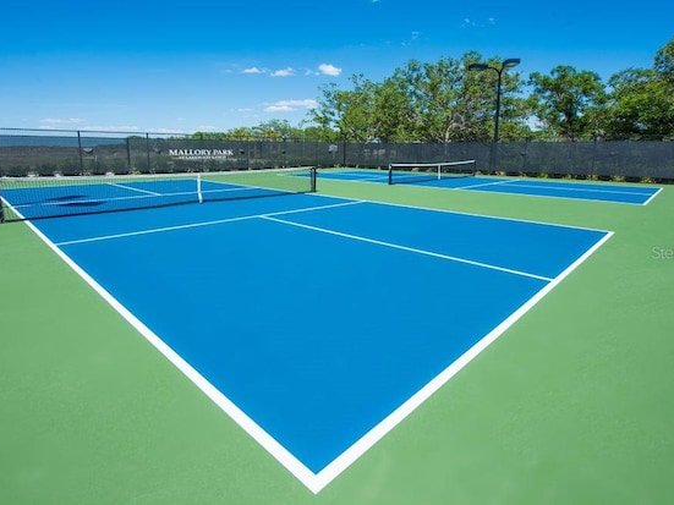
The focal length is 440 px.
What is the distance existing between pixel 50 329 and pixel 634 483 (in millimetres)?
5060

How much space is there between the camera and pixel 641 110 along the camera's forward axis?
27179 millimetres

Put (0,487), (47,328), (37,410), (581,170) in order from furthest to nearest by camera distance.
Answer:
(581,170) → (47,328) → (37,410) → (0,487)

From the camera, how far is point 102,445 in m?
2.79

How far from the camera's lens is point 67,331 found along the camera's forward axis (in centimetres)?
446

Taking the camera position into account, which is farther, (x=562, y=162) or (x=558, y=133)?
(x=558, y=133)

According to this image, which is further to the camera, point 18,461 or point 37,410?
point 37,410

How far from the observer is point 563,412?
316 centimetres

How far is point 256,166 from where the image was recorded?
30.6 metres

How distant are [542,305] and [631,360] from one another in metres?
1.36

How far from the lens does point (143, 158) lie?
86.3 feet

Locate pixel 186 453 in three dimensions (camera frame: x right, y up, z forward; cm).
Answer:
(-93, -124, 273)

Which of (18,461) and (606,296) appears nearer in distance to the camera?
(18,461)

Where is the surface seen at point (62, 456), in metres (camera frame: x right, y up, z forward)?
(-1.68, -1.25, 2.69)

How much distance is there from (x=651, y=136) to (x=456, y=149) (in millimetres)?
10997

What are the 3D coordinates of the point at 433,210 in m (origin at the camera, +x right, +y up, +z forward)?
(2.75, 1.19, 12.60)

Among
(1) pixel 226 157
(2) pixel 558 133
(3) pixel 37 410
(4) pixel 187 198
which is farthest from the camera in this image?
(2) pixel 558 133

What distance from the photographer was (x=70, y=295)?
5.53m

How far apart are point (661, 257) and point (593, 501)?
6.79 m

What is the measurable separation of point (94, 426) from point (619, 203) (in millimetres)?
16004

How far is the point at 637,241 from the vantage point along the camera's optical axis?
888 cm

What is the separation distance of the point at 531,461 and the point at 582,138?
133ft

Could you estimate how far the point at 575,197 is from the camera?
16.1 metres
